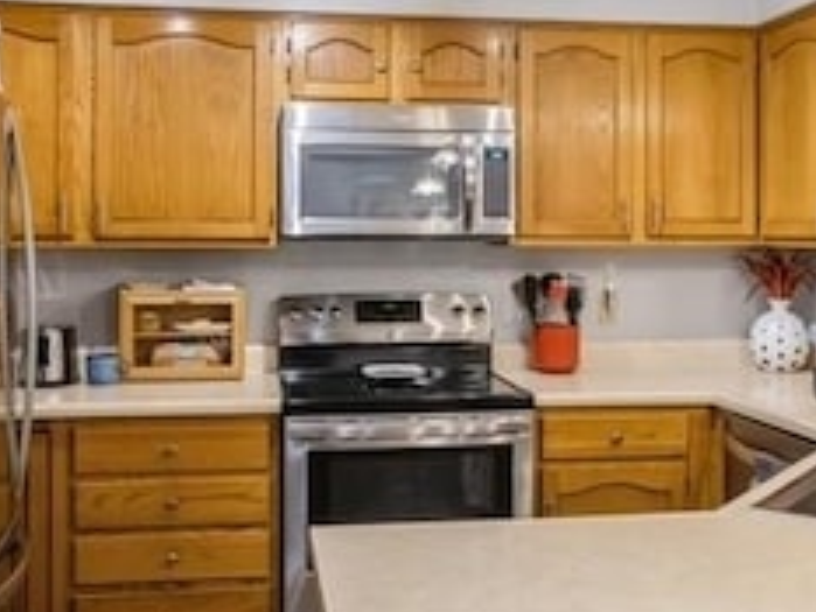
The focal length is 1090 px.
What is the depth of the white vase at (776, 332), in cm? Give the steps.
Endpoints: (778, 299), (778, 373)
Actual size ≈ 25.9 cm
Size in pixels = 373 − 299 = 74 px
Distance from the camera = focal length × actual size / size in pixels = 1090 × 25.9 / 74 = 381.5 cm
